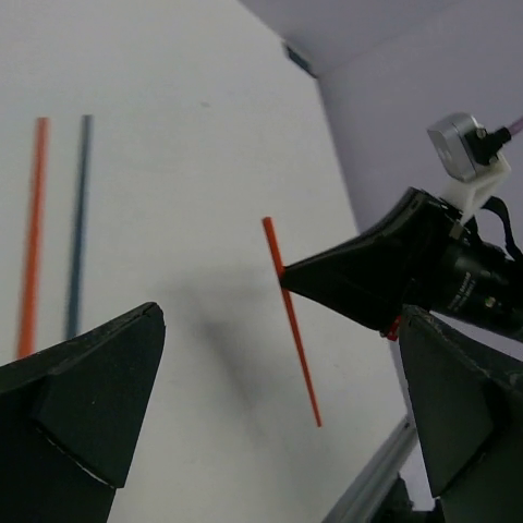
What's the remaining forward stroke to the orange stick at (31,278)?
=> 79 mm in the pointing direction.
Work out how far left or right the orange stick at (31,278) is from the claw.
=> Something like 161 mm to the left.
